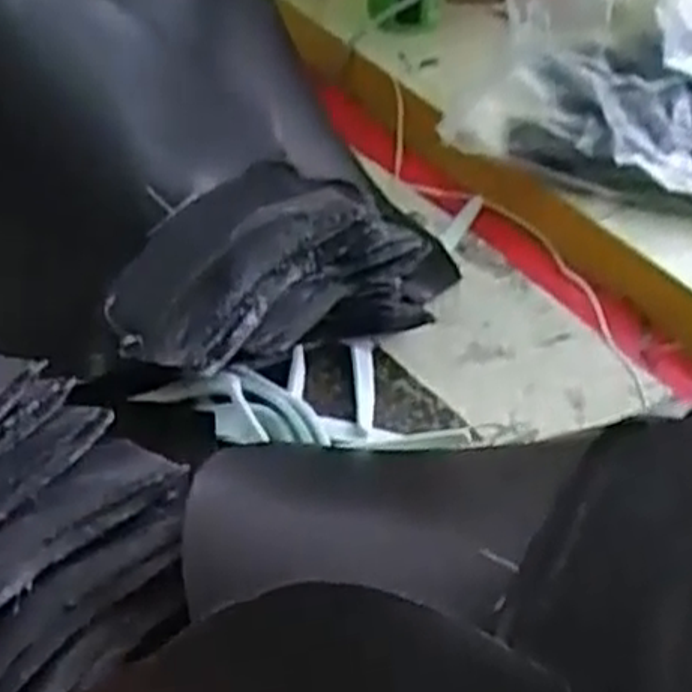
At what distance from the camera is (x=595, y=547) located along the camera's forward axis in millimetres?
292

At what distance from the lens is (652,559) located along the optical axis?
0.919 ft

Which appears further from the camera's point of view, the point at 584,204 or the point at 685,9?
the point at 685,9

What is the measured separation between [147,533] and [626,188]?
0.318 meters

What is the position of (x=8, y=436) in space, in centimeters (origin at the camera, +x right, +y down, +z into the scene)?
(-12.0, 3.2, 37.3)

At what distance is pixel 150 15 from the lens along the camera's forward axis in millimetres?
513

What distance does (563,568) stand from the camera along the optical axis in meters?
0.295

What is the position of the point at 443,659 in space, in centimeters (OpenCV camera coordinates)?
(2.6, 8.2, 27.5)

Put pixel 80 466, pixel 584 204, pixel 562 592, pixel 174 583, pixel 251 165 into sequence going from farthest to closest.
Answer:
pixel 584 204 → pixel 251 165 → pixel 80 466 → pixel 174 583 → pixel 562 592

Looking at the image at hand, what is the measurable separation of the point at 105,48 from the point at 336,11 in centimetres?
26.1

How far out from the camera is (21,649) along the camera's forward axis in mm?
316

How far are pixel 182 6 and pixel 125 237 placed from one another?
13.2cm

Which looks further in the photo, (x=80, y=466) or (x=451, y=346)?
(x=451, y=346)

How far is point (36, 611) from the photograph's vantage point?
32.5 centimetres

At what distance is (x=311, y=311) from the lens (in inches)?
17.66

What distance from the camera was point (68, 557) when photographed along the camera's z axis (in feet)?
1.128

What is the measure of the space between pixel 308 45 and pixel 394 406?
26.9 cm

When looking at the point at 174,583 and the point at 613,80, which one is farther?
the point at 613,80

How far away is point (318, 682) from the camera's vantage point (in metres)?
0.276

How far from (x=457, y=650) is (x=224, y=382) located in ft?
0.586

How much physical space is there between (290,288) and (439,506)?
12.9 centimetres

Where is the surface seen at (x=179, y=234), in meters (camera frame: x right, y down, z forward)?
(-0.073, -0.048, 0.457)

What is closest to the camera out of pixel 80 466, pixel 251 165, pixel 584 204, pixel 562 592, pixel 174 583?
pixel 562 592
